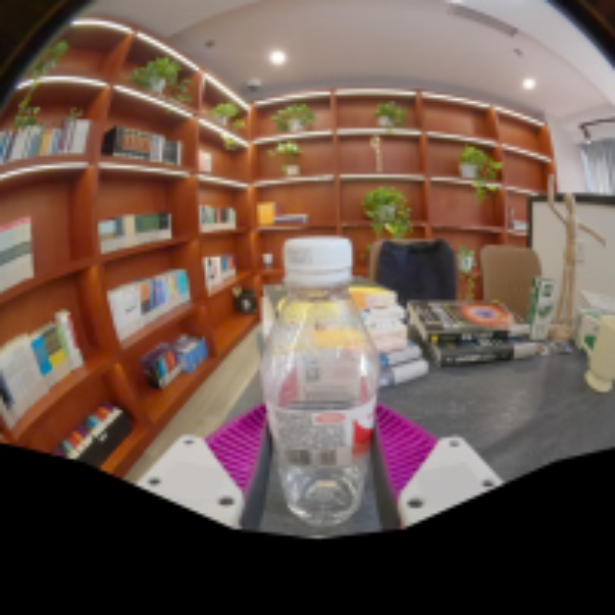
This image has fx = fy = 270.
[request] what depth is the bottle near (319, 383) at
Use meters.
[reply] 0.106
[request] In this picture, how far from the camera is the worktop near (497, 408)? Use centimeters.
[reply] 27.5
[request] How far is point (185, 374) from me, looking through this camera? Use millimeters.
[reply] 1619
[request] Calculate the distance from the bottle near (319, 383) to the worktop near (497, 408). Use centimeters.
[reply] 32.2
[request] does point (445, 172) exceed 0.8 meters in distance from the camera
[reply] Yes.
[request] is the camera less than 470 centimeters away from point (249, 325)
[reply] Yes.
